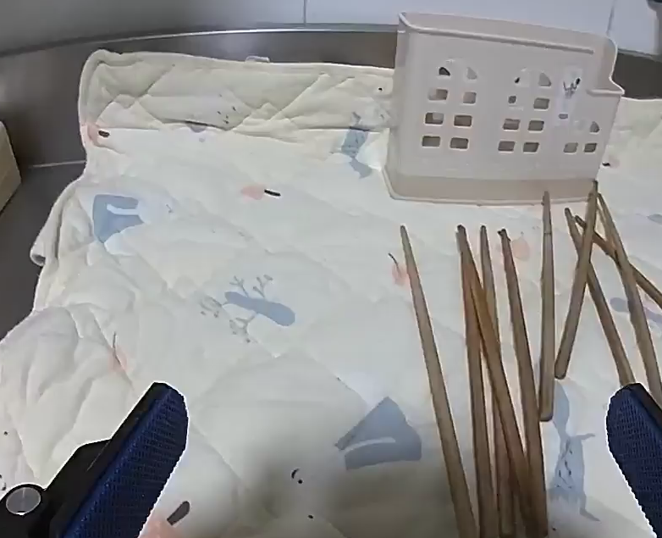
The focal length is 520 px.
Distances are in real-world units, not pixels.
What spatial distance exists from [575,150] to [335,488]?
0.334 m

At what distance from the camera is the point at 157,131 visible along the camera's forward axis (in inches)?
17.74

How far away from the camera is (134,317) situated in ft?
0.993

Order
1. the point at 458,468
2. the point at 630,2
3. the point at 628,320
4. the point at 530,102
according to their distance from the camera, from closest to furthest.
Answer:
the point at 458,468
the point at 628,320
the point at 530,102
the point at 630,2

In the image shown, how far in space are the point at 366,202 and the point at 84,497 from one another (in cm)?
36.2

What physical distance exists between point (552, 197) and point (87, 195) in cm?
38.8

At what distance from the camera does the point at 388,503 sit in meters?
0.218

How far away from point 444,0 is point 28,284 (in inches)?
17.47

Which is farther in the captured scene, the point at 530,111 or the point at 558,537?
the point at 530,111

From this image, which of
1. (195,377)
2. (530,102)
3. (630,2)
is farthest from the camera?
(630,2)

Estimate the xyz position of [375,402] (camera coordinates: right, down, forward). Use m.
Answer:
(0.022, 0.069, 0.265)

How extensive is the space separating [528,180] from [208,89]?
289 millimetres

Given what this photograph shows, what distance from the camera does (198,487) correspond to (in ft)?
0.727

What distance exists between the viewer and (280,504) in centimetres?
21.7

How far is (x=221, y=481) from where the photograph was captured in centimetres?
22.6

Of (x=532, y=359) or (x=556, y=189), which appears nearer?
(x=532, y=359)

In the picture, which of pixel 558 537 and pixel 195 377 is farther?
pixel 195 377

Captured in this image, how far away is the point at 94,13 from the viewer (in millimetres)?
422

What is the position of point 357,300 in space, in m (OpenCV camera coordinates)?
(0.017, 0.020, 0.326)

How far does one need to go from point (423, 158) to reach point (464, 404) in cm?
20.9

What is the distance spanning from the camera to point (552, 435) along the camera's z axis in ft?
0.798

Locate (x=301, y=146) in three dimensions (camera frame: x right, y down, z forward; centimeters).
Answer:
(-2.8, -11.1, 46.7)

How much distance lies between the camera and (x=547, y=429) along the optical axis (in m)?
0.246
